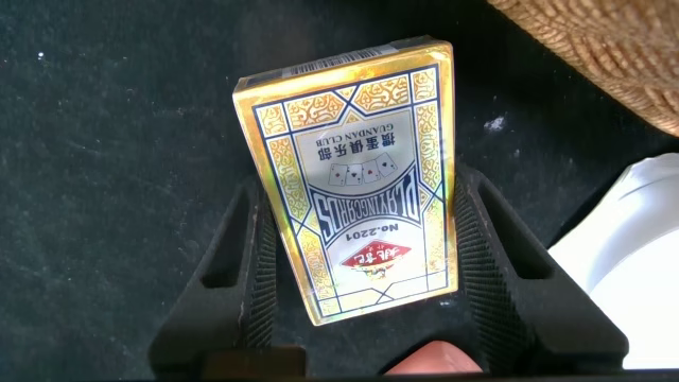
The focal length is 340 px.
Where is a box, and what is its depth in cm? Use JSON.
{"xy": [345, 116], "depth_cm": 9.1}
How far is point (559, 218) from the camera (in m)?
0.147
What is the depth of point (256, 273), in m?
0.081
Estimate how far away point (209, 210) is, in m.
0.125
